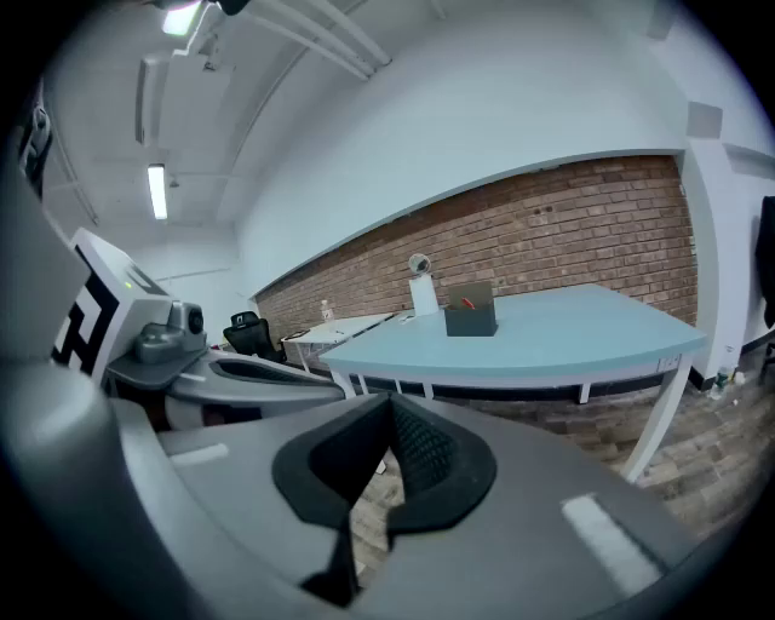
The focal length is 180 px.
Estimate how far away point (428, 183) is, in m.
0.929
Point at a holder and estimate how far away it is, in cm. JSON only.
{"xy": [471, 314], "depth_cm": 53.0}
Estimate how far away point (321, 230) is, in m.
1.513
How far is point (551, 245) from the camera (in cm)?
75.8
